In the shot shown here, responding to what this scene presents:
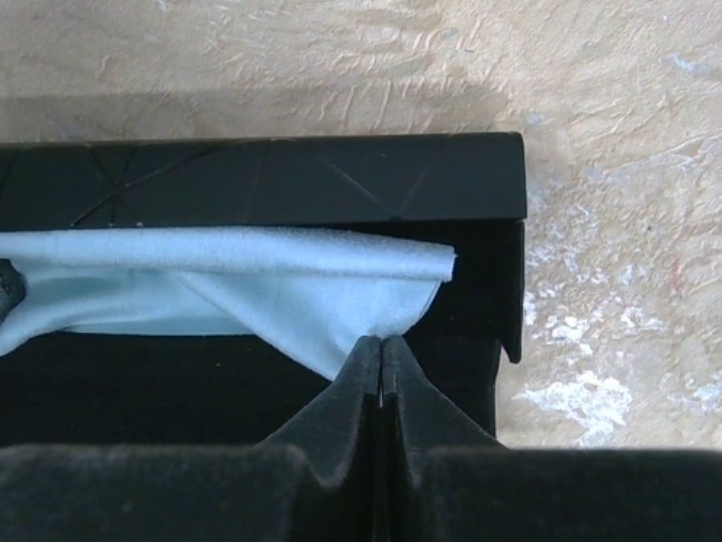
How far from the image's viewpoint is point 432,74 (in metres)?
0.14

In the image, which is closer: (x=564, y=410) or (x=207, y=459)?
(x=207, y=459)

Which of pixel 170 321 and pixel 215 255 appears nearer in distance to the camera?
pixel 215 255

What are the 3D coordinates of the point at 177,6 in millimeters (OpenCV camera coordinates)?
(-46, -66, 145)

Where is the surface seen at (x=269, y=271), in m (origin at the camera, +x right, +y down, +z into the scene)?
(-0.021, 0.000, 0.133)

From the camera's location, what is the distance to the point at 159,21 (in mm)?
146

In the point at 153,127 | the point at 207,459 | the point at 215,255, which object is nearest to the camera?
the point at 207,459

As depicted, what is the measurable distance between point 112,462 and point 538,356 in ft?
0.47

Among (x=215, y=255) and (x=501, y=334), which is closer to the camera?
(x=215, y=255)

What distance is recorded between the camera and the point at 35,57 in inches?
5.95

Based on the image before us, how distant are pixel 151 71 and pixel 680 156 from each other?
0.454 feet

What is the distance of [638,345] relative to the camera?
0.519 feet

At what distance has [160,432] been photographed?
16.4 cm

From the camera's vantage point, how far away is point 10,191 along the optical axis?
130 mm

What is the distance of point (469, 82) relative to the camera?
0.14m

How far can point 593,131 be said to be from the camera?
0.475 ft

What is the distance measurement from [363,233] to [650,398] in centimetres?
10.1

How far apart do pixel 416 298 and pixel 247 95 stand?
0.07m

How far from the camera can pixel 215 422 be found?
0.533 feet

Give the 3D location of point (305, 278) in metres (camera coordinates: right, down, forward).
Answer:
(-0.014, 0.002, 0.142)

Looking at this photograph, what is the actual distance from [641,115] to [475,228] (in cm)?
5.4

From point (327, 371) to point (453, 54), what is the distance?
87mm

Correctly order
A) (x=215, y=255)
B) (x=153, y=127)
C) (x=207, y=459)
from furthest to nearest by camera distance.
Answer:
(x=153, y=127)
(x=215, y=255)
(x=207, y=459)
